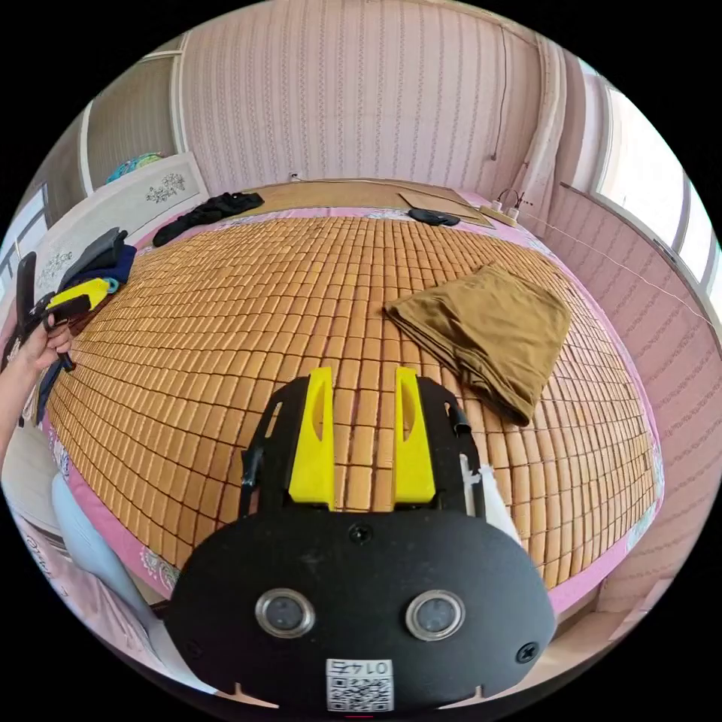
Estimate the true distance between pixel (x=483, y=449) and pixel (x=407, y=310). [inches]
The distance is about 7.4 in.
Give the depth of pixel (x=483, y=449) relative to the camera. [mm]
167 mm, roughly.
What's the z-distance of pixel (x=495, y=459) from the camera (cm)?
Pixel (x=495, y=459) sits about 16.0 cm away.
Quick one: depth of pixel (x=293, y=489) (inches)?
Maybe 2.3 in.
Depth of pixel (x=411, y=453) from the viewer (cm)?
Its depth is about 6.9 cm.
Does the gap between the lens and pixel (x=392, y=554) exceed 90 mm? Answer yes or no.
No.
